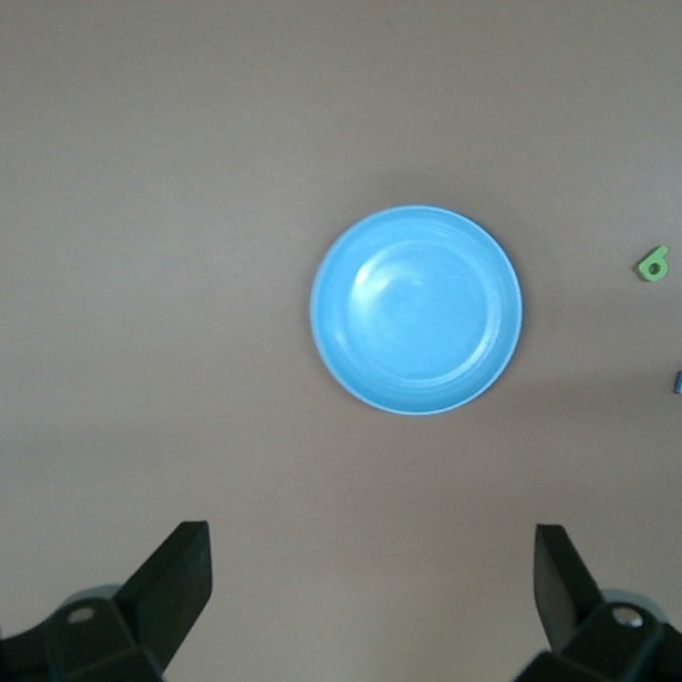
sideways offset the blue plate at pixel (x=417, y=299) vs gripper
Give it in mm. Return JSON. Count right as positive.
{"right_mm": 20}

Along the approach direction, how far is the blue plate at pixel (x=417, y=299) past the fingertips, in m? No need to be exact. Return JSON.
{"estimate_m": 0.38}

